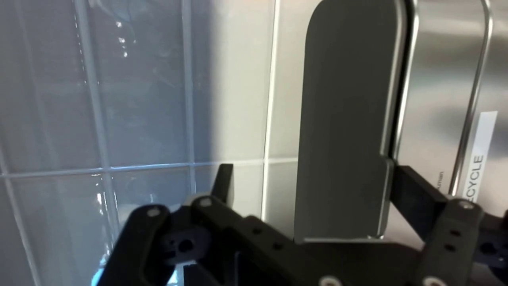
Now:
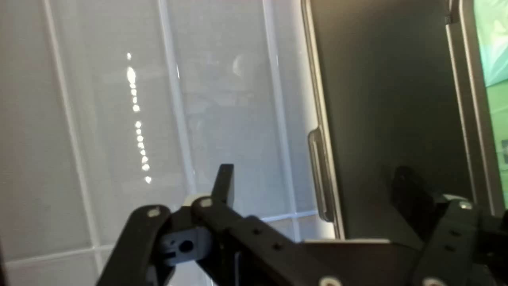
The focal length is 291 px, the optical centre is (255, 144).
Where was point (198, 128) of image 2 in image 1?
[108, 81]
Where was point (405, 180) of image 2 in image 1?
on the gripper
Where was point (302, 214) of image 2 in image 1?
[199, 164]
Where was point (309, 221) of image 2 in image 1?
[204, 170]
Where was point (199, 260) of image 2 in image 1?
on the gripper
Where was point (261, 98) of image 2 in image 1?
[171, 62]
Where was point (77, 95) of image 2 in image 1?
out of view
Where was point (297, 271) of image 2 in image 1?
on the gripper
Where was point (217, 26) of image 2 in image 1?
out of view
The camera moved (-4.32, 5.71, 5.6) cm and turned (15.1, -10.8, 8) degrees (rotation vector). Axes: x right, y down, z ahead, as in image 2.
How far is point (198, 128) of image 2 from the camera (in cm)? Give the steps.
Match in image 1: (108, 81)
Lens distortion: small
Corrected for the turn = (108, 81) rotated by (-15.1, 10.8, -8) degrees = (172, 176)
Shift in y = 176 - 128 = 48 px
Pixels from centre = 176 - 144 = 32 px
Depth = (focal length × move down - pixels from centre × move ahead) / shift = (291 × 5.71 - 32 × 5.6) / 48 = (1661.61 - 179.2) / 48 = 1482.41 / 48 = 30.9 cm
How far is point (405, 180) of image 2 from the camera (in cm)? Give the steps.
Match in image 1: it moves with the camera, so can't triangulate
Depth by eye ≈ 14.5 cm
